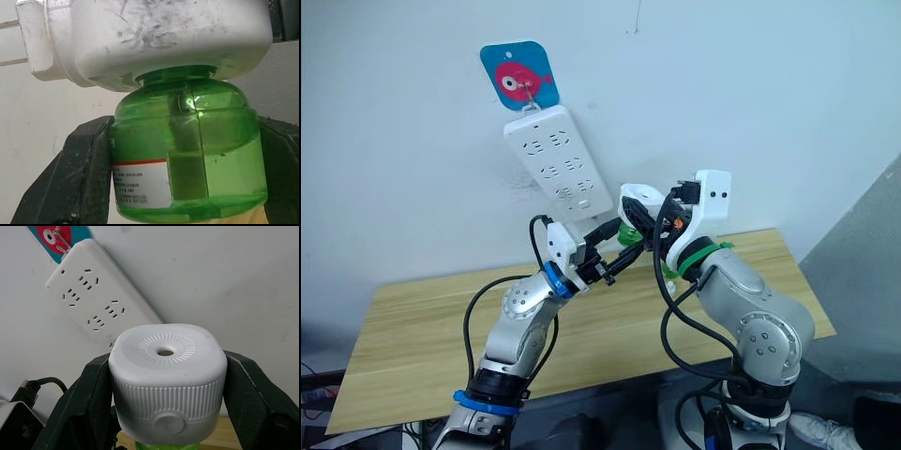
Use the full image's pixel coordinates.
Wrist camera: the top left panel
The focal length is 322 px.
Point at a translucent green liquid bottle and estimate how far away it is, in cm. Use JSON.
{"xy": [184, 155], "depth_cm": 7.4}
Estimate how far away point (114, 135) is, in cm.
8.5
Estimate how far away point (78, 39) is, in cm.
7.5
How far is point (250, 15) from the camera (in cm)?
6.8
